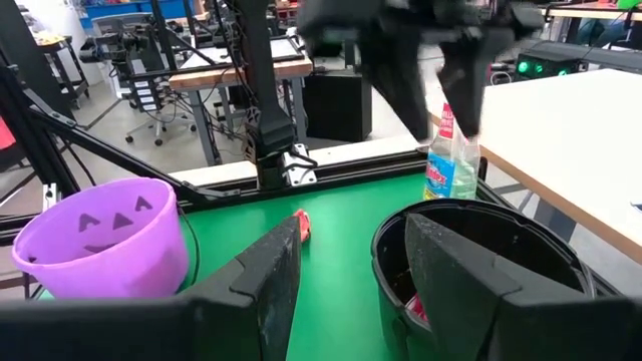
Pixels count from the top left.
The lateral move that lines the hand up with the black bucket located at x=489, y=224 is 17 cm right.
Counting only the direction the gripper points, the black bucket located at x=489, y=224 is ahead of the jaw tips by 22 cm.
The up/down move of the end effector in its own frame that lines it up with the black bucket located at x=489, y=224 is 11 cm down.
